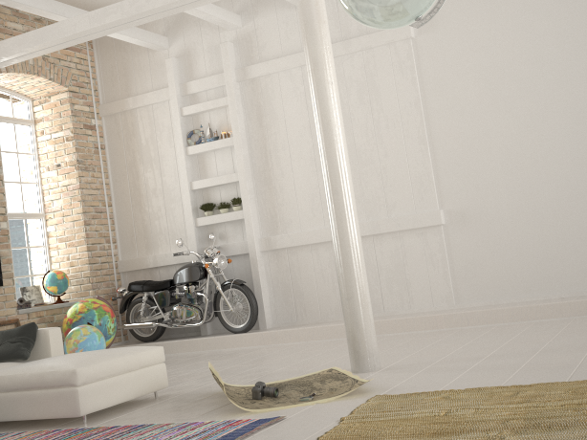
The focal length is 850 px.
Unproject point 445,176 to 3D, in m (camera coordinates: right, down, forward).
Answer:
(1.76, -0.51, 10.05)

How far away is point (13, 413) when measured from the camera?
625cm

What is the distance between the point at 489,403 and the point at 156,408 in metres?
2.63

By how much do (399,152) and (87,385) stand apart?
5.35 meters

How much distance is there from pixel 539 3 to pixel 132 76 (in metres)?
5.51

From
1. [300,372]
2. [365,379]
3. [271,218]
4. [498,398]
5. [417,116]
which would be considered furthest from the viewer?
[271,218]

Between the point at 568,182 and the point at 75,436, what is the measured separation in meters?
6.16

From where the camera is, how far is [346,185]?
23.0 ft

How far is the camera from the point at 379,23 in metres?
3.81

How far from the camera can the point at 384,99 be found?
1031cm

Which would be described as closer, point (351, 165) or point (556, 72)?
point (556, 72)

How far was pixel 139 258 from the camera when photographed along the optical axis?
11732 mm

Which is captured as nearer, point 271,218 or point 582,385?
point 582,385

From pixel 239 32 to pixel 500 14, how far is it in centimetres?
336

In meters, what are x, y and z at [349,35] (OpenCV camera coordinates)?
(0.69, -2.27, 10.48)

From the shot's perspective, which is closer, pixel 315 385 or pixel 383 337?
pixel 315 385

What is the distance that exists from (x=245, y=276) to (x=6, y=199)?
10.8ft

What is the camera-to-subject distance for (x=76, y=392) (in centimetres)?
601

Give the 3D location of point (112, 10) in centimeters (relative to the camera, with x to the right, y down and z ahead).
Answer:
(-176, -204, 810)

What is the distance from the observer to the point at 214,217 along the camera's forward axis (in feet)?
36.6

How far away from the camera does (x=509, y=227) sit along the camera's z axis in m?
9.75

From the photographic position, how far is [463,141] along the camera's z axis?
9949 mm

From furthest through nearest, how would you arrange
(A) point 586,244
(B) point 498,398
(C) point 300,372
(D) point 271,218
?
(D) point 271,218 → (A) point 586,244 → (C) point 300,372 → (B) point 498,398
